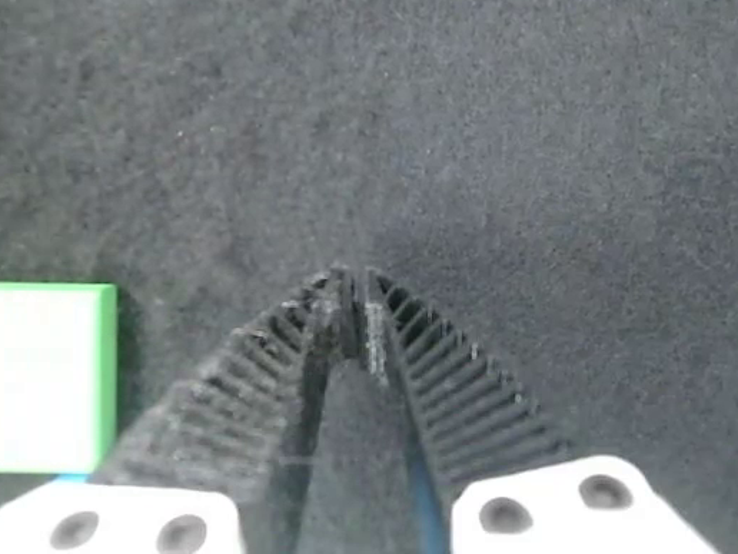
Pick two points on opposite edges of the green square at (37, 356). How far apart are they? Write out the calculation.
Physical span ≈ 3.5 cm
Opposite edges: (37, 284), (37, 473)
Apparent span = 473 - 284 = 189 px
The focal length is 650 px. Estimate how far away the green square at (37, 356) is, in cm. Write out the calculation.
Depth = focal length * physical span / apparent span = 650 * 3.5 / 189 = 12.0 cm
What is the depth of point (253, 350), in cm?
9.9
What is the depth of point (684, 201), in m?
0.138
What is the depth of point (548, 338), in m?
0.138
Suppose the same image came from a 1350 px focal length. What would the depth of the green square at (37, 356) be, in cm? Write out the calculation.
Depth = focal length * physical span / apparent span = 1350 * 3.5 / 189 = 25.0 cm
